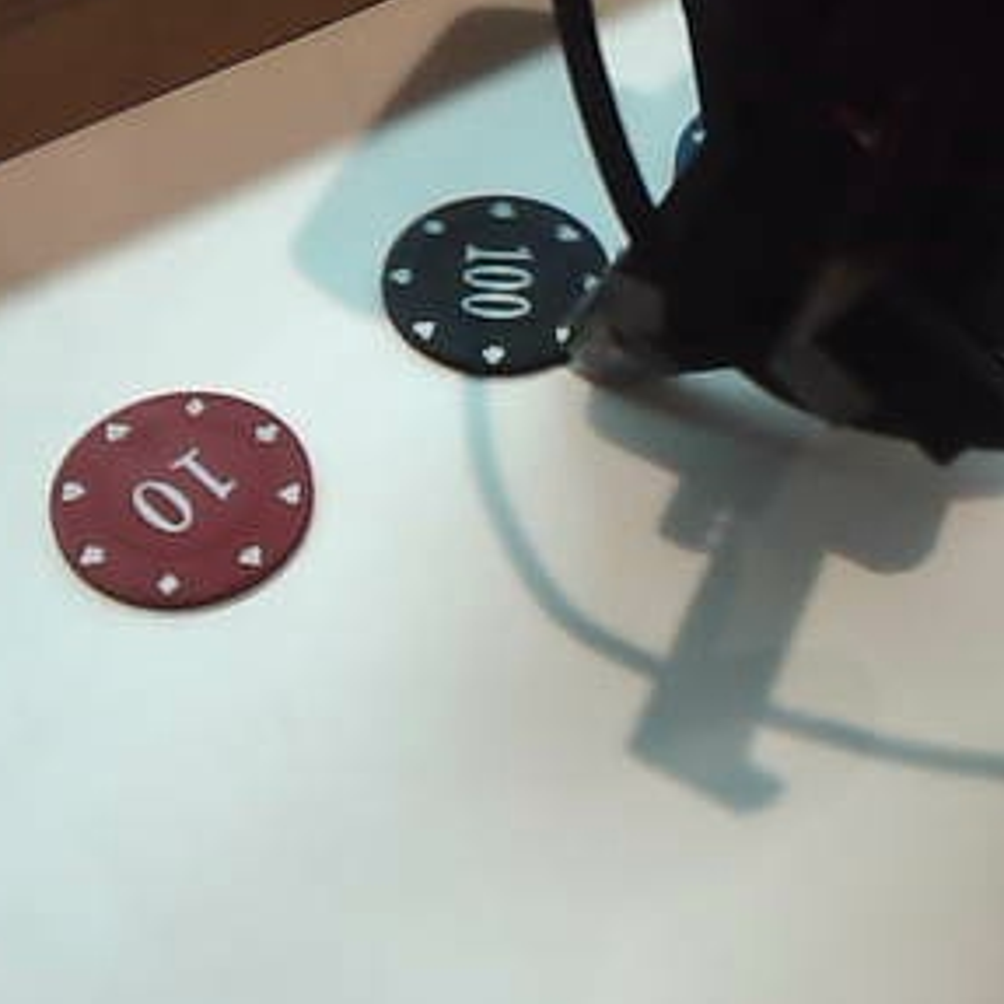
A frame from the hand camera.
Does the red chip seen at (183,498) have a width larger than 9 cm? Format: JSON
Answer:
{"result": false}
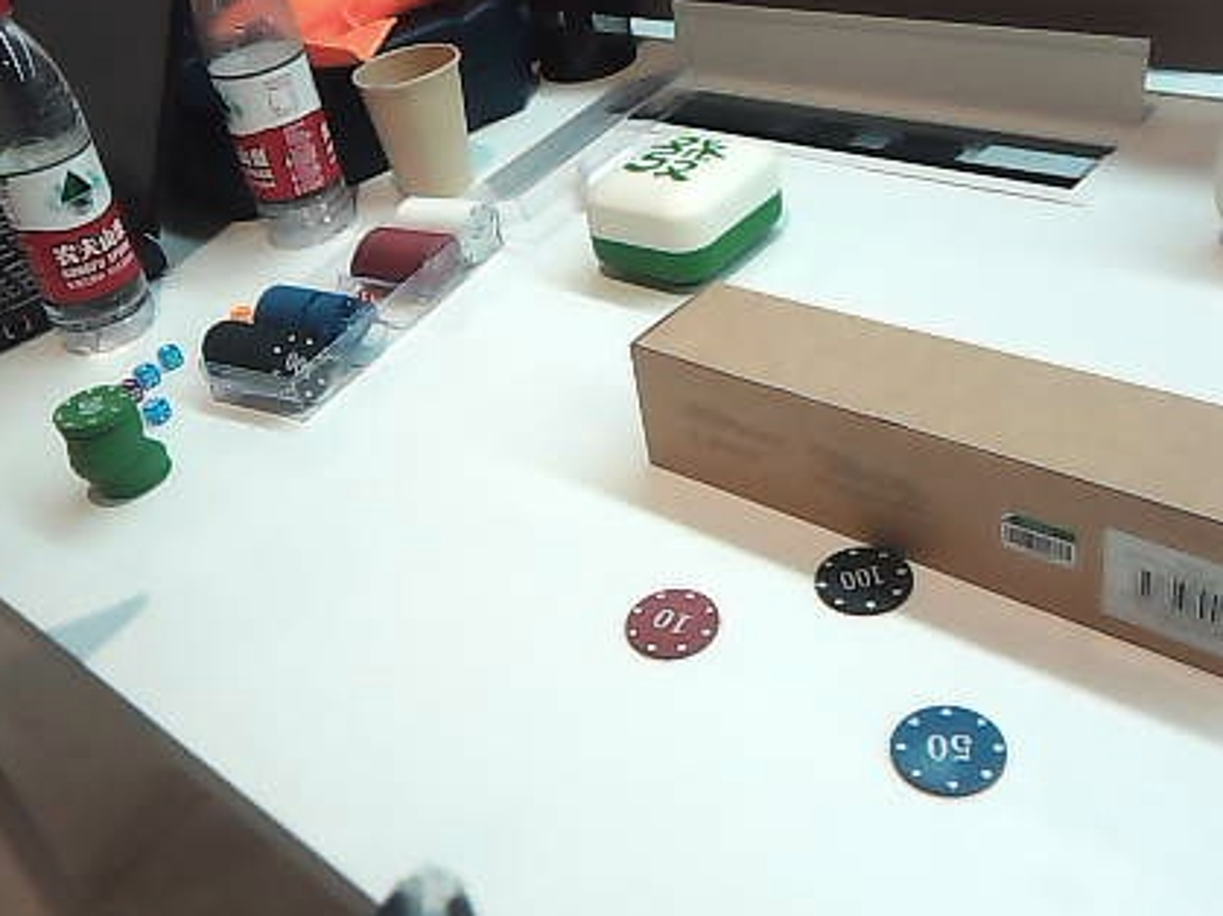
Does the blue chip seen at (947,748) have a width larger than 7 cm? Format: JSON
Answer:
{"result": false}
